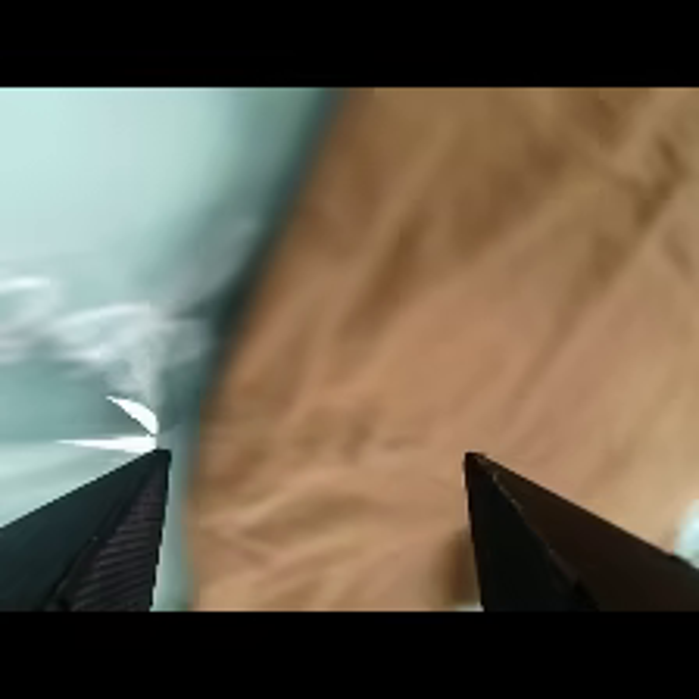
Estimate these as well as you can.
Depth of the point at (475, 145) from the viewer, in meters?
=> 0.197
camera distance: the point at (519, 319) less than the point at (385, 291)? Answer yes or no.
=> No.
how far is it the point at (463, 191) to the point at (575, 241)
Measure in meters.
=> 0.070
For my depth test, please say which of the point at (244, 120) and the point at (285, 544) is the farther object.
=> point at (285, 544)
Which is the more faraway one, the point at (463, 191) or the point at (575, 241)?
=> point at (575, 241)
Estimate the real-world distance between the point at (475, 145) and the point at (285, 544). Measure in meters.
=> 0.150
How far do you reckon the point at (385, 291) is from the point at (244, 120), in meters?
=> 0.068
